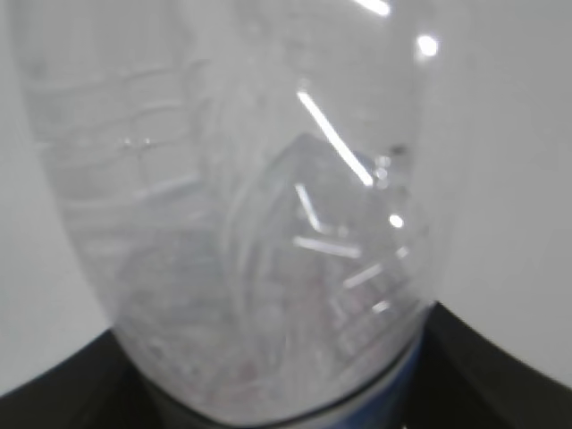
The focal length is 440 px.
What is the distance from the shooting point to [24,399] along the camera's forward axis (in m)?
0.066

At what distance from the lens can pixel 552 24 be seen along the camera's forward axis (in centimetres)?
36.9

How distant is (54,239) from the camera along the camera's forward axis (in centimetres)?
33.8

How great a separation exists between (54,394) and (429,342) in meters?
0.066

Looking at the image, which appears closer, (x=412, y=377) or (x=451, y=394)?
(x=451, y=394)

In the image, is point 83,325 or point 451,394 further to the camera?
point 83,325

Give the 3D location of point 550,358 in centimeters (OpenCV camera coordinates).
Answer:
(22.3, 13.6, 37.6)

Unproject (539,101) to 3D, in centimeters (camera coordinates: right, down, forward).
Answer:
(21.1, -8.1, 37.1)

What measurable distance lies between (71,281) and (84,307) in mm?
29

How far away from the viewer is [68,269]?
351mm

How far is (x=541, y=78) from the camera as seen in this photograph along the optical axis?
37.1 cm

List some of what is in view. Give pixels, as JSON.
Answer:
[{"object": "bottle", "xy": [233, 224]}]

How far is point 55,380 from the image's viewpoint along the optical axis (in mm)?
71

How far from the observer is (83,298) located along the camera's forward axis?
36.7cm

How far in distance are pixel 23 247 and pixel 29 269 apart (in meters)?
0.017

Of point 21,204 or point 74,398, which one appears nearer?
point 74,398

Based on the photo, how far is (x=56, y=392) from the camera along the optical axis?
6.8 centimetres

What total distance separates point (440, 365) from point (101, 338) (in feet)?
0.212
